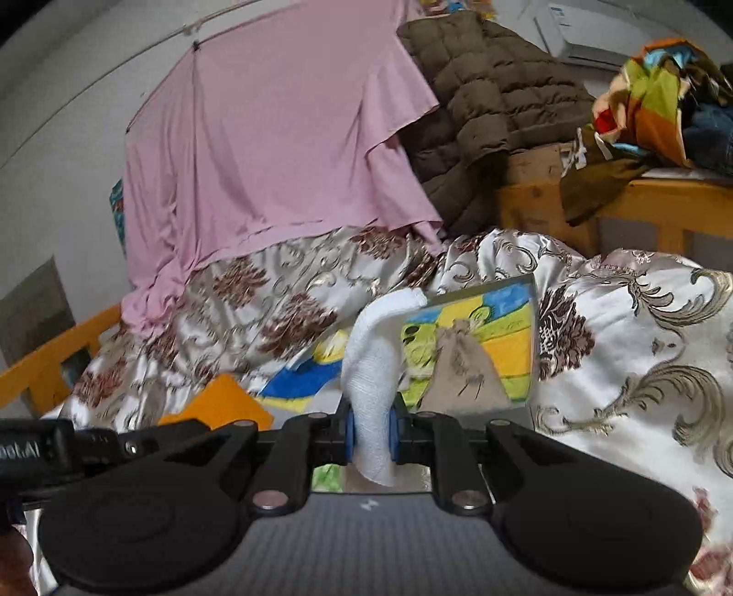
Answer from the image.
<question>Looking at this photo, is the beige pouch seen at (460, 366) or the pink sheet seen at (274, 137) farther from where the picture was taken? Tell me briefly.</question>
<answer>The farther one is the pink sheet.</answer>
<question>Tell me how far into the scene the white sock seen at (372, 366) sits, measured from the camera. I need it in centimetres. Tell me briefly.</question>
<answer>Roughly 11.6 cm.</answer>
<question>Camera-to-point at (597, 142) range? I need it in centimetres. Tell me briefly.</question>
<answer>Approximately 34.5 cm.</answer>
